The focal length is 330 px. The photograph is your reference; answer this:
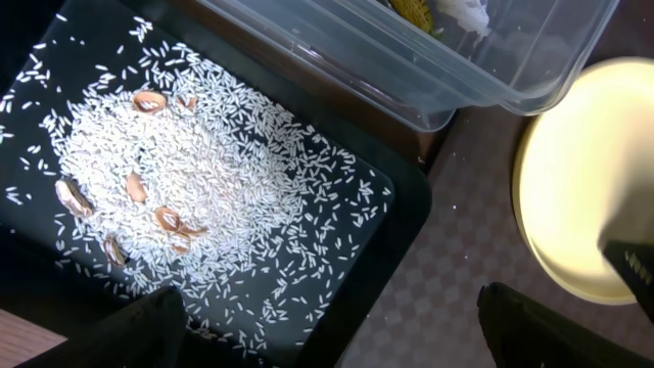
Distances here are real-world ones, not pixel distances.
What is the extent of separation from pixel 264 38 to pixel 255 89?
1.33 inches

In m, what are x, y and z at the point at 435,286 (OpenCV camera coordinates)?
(0.082, 0.079, 0.256)

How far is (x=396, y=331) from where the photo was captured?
0.255 m

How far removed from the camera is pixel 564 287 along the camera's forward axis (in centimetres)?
27.0

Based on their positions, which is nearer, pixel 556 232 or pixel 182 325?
pixel 182 325

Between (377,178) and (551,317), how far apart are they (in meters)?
0.175

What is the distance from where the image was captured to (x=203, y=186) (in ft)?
0.734

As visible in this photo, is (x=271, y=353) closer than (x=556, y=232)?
Yes

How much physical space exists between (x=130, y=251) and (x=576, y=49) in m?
0.278

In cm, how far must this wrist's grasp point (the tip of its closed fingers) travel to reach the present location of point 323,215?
14.3

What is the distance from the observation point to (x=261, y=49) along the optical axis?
223 mm

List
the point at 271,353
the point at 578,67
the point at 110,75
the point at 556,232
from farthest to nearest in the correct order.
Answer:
the point at 556,232, the point at 271,353, the point at 110,75, the point at 578,67

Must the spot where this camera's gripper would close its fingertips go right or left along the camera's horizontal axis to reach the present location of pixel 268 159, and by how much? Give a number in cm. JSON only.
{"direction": "left", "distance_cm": 4.1}

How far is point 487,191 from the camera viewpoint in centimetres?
25.7

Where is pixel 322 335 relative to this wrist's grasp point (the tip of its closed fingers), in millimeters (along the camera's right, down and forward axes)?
(-4, 76, 145)

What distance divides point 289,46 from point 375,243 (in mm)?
150

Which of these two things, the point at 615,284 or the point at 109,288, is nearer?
the point at 109,288

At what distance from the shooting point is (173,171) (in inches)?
8.66

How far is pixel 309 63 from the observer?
8.89 inches

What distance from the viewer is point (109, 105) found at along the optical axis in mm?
212

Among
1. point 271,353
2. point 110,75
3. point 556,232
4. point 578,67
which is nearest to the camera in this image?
point 578,67

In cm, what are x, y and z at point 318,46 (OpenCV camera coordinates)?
(-0.7, -9.1, 21.8)

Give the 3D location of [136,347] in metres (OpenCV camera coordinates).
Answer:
(-0.043, 0.036, 0.073)

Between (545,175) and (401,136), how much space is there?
0.122m

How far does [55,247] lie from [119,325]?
0.199 metres

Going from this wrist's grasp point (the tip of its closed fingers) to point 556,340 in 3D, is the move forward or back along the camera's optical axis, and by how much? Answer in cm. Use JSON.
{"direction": "back", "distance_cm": 3.0}

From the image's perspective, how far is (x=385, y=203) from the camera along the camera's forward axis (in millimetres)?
244
